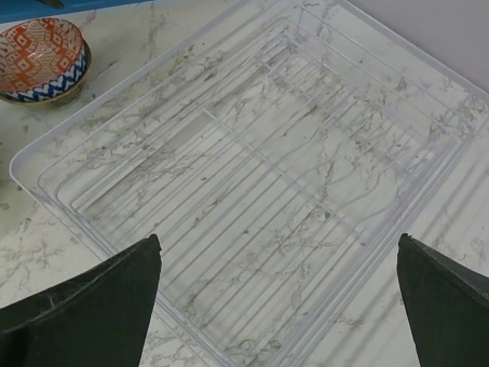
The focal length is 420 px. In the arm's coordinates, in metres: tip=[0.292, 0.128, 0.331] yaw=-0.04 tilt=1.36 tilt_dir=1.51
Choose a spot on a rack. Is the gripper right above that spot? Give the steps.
Rack: at (263, 170)
Going straight down, the gripper lands at: (245, 358)
Offset right in the image ≈ 0.014 m
Offset up in the image ≈ 0.220 m
Image right, in the arm's axes = (cos(yaw), sin(yaw)) = (cos(-0.04), sin(-0.04)) = (0.999, -0.040)
Image up, in the arm's axes = (-sin(yaw), cos(yaw)) = (0.040, 0.999)
Move = offset right × image right + offset up × image up = 0.014 × (0.999, -0.040) + 0.220 × (0.040, 0.999) = (0.023, 0.219) m
New position = tip + move = (0.292, 0.128) + (0.023, 0.219) = (0.315, 0.347) m
Distance to move = √(0.023² + 0.219²) = 0.220 m
Lined up (within 0.02 m)? 0.220 ≥ 0.02, so no
